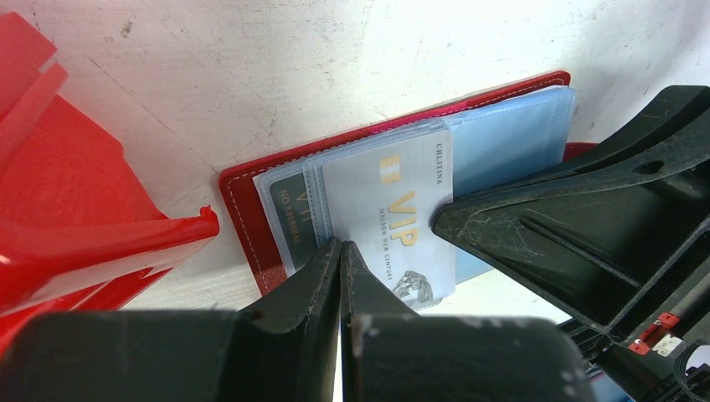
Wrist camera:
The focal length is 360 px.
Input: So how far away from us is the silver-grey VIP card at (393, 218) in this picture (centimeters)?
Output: I'd say 16 cm.
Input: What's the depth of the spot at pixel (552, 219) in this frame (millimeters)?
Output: Maybe 147 mm.
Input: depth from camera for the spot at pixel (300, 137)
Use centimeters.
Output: Approximately 13 cm.
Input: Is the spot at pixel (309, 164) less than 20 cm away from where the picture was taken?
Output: Yes
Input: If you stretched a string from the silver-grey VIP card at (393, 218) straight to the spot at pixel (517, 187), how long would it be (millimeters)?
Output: About 56 mm.
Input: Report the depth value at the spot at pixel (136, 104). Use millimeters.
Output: Looks like 103 mm.
